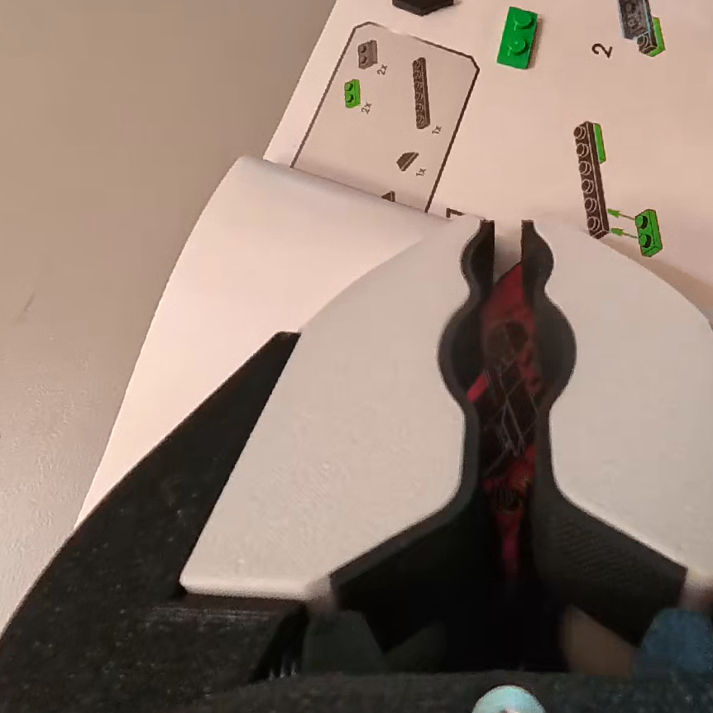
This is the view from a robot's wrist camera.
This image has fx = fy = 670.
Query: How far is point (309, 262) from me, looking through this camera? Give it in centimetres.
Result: 14.2 centimetres
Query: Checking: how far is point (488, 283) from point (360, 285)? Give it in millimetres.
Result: 28 millimetres
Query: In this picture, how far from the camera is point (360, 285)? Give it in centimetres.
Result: 10.7 centimetres
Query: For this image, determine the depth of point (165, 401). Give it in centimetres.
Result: 14.8 centimetres
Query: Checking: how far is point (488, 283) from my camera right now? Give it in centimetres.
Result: 12.3 centimetres
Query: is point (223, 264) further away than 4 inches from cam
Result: Yes
